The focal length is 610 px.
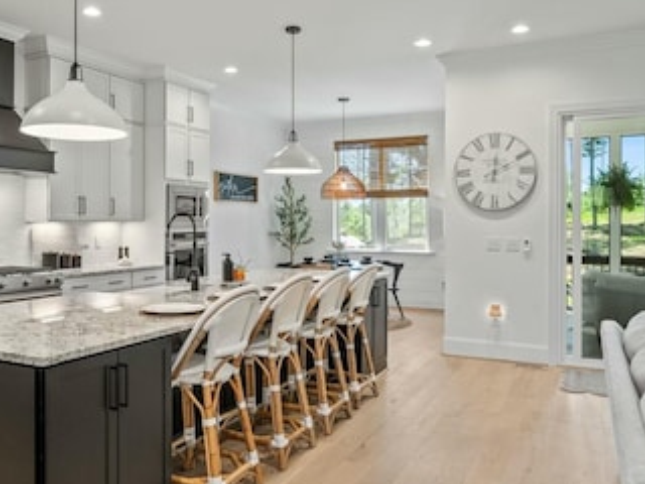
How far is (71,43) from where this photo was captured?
4977 mm

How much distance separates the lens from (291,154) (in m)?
4.51

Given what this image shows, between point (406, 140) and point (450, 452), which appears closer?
point (450, 452)

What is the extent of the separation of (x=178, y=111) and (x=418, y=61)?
2455 millimetres

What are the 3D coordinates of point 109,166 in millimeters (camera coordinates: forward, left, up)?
(5613, 2013, 717)

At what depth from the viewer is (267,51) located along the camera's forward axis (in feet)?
17.8

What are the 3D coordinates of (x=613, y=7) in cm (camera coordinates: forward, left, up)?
(440, -207, 168)

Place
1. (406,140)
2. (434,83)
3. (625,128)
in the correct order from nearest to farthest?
1. (625,128)
2. (434,83)
3. (406,140)

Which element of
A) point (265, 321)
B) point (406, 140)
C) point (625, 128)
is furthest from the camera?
point (406, 140)

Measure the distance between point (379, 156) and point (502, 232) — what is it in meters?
3.63

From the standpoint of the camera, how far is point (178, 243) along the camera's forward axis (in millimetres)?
6140

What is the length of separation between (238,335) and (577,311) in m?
3.72

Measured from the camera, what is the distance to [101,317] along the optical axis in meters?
2.66

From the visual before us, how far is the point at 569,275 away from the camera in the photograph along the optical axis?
17.8 ft

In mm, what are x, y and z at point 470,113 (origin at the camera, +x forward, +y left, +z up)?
(5599, -1343, 1176)

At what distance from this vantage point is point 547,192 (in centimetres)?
534

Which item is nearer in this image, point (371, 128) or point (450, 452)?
point (450, 452)

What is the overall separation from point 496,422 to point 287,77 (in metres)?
4.10

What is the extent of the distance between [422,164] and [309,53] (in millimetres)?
3528

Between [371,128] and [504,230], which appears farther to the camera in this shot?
[371,128]

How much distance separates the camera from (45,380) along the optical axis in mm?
1946

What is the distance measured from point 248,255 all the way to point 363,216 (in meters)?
1.85

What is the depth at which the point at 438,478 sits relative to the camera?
3107mm
